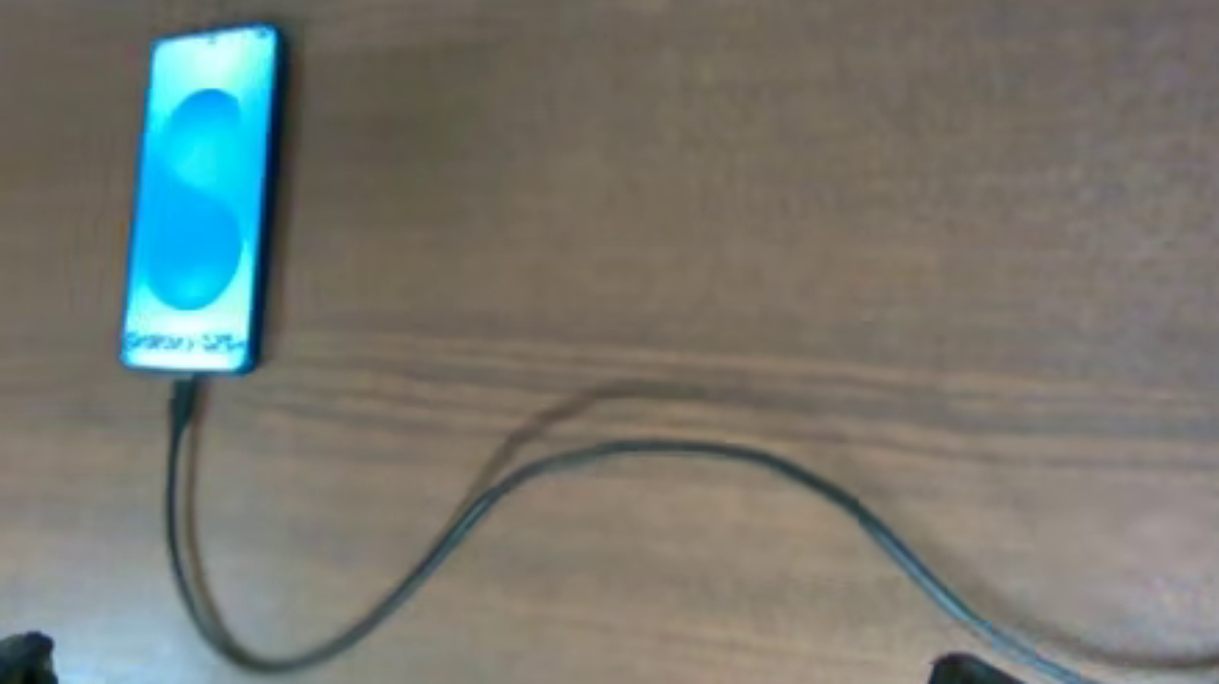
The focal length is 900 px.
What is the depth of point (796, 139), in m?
0.325
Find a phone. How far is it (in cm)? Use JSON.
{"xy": [192, 308], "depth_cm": 40.5}
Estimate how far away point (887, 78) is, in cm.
31.6
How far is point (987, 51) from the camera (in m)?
0.305
